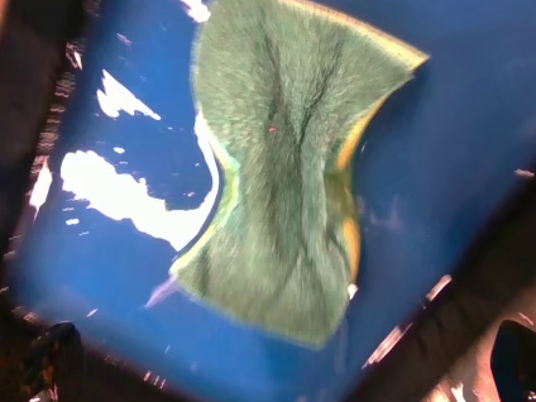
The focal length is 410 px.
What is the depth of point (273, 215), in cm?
14.1
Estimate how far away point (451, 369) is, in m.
0.161
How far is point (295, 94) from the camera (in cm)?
12.7
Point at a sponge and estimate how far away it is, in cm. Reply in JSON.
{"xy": [301, 70], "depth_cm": 12.5}
